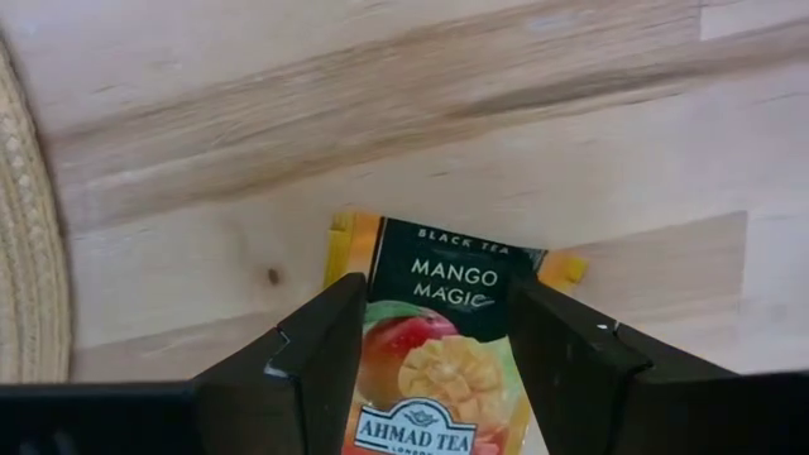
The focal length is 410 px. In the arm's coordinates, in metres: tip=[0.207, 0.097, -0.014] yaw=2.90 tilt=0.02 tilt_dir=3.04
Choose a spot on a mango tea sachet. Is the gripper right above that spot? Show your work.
Mango tea sachet: at (445, 285)
Where the gripper would land: (441, 293)
Offset right in the image: about 0.000 m
Offset up in the image: about 0.006 m
Image right, in the arm's axes = (cos(yaw), sin(yaw)) = (cos(2.90), sin(2.90)) = (-0.971, 0.239)
Image up, in the arm's axes = (-sin(yaw), cos(yaw)) = (-0.239, -0.971)
Move = offset right * image right + offset up * image up = 0.000 * (-0.971, 0.239) + 0.006 * (-0.239, -0.971) = (-0.001, -0.006) m
Target = tip + move = (0.207, 0.097) + (-0.001, -0.006) = (0.206, 0.091) m
Length of the move = sqrt((-0.001)^2 + (-0.006)^2) = 0.006 m
Lined up (within 0.02 m)? 0.006 < 0.02, so yes
